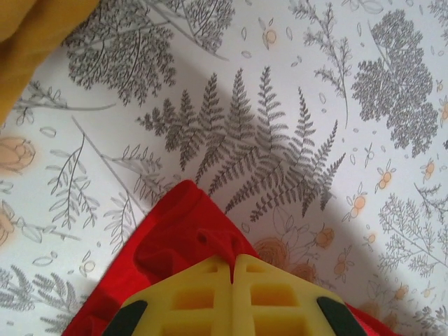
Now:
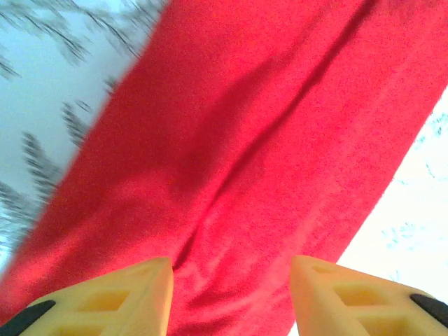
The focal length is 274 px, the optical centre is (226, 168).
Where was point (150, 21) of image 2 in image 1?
out of view
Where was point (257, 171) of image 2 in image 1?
out of view
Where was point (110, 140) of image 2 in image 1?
out of view
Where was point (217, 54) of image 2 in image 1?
out of view
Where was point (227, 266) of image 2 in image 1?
out of view
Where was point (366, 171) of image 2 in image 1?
out of view
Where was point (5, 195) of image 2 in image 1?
out of view
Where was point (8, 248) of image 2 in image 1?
out of view
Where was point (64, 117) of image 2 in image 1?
out of view
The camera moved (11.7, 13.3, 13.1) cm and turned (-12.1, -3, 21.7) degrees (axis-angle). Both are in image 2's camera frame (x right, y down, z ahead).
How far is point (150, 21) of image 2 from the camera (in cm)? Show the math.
In image 1: out of view, so can't triangulate
Estimated depth ≈ 11.2 cm
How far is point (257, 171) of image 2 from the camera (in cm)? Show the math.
In image 1: out of view, so can't triangulate
Estimated depth ≈ 14.8 cm
